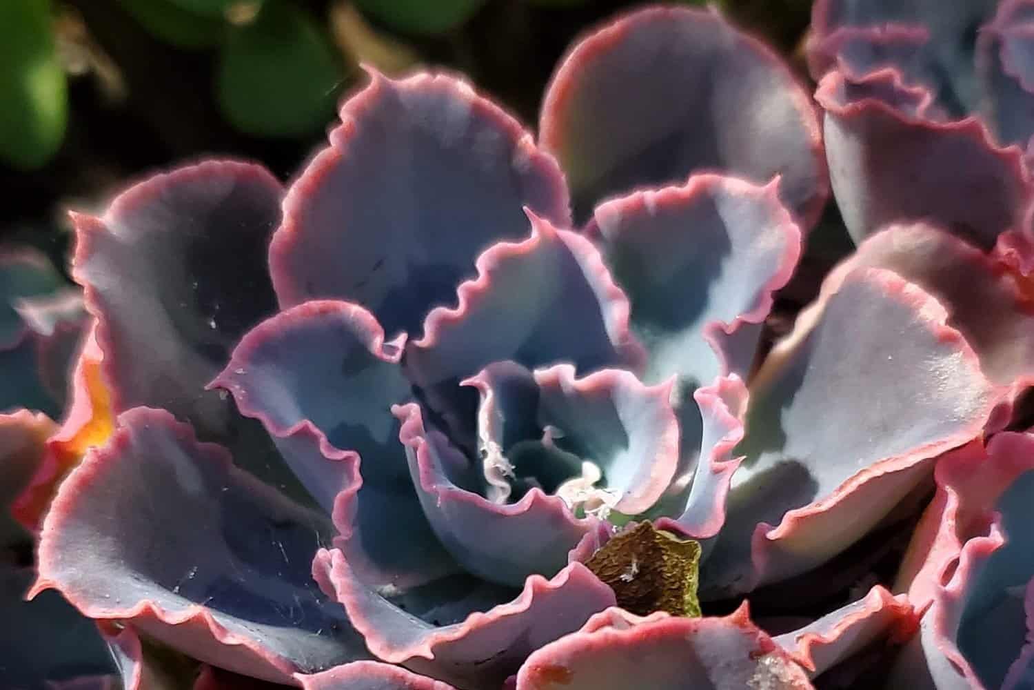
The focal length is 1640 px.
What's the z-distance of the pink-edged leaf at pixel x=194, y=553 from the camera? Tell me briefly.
That's 24.9 cm.
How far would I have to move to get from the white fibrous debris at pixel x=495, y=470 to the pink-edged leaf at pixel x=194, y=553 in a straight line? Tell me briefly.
I get 4.7 cm.
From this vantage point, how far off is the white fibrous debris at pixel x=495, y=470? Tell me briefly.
Its depth is about 25.2 cm.
